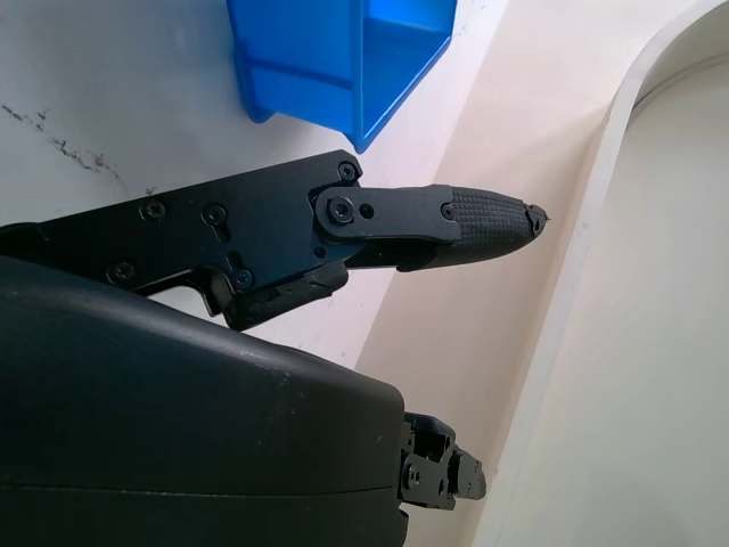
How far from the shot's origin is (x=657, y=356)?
0.67 m

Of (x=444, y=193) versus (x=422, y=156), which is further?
(x=422, y=156)

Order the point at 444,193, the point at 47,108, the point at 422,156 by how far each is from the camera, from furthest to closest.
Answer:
the point at 422,156
the point at 47,108
the point at 444,193

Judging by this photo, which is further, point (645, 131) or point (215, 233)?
point (645, 131)

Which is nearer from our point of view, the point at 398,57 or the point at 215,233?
the point at 215,233

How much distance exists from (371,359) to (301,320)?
26.5cm

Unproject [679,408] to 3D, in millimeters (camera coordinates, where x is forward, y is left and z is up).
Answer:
(649, -447, -196)

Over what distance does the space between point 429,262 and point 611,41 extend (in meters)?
0.83

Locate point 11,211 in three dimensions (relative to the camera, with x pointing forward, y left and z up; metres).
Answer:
(0.133, 0.109, 0.019)

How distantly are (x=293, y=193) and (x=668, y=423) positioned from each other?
29.63 inches

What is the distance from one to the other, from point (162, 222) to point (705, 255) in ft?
2.74

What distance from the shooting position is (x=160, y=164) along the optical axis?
0.595ft

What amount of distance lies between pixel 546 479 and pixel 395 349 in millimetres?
291

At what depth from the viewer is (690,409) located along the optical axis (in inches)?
25.45

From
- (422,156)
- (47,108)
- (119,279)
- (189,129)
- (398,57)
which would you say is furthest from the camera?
(422,156)

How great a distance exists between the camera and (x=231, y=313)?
0.269ft

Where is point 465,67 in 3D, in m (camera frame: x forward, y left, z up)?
(0.643, -0.132, 0.298)

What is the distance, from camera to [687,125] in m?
0.76

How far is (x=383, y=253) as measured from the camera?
10.1 cm

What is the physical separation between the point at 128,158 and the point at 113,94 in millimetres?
23

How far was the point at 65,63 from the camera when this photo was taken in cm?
13.6

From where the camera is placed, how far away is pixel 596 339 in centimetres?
69.0

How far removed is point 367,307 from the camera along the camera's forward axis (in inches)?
23.60
